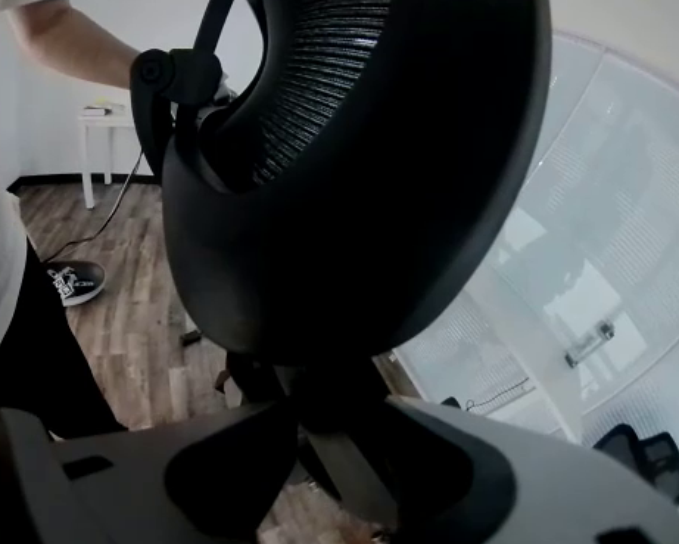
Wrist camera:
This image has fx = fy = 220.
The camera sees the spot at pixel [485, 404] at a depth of 88.0 centimeters.
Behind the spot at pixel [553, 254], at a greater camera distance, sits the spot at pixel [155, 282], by 37.0 centimeters.
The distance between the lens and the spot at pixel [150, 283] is 118.6 centimeters.
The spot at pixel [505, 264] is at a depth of 103.9 centimeters.
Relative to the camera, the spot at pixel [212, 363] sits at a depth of 102.1 centimeters.
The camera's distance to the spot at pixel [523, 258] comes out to 96.2 centimeters.
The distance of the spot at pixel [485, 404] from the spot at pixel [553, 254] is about 84.2 centimeters.
